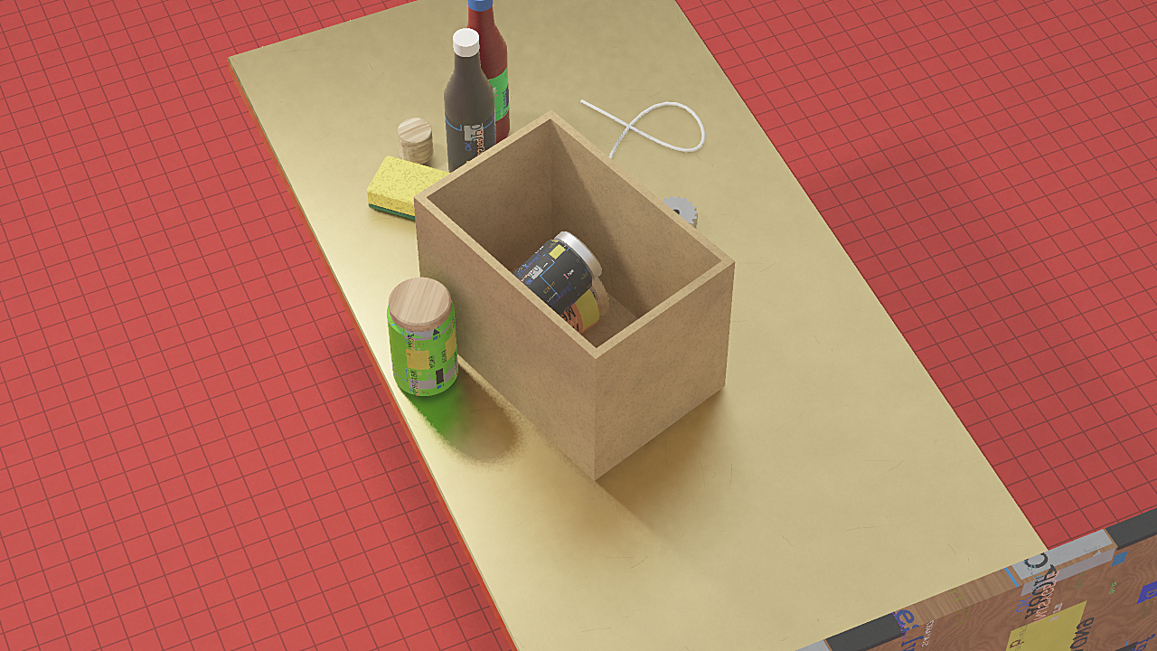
Input: I'd like the distance from the camera to the bottle seen at (468, 103). I need it in centimetres. Format: JSON
Output: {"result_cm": 269}
Input: Depth reading at the jar seen at (422, 336)? I need it in centimetres. Format: JSON
Output: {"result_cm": 252}
Input: Work out how far the cylinder seen at (415, 140) is from the bottle seen at (468, 103). I need it in centimetres. Format: JSON
Output: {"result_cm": 13}
Input: Please verify whether the lens is less than 500 centimeters from the point at (836, 632). Format: JSON
Output: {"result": true}
Input: what is distance of the point at (368, 245) to the camera
I need it in centimetres. Format: JSON
Output: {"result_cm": 275}
Input: Going by depth from the camera, is the point at (284, 374) the nearer one relative to the cylinder seen at (415, 140)? Format: JSON
Output: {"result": false}
Input: Please tell me the depth of the point at (648, 327) as seen from the camera. I need it in centimetres. Format: JSON
Output: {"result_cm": 240}
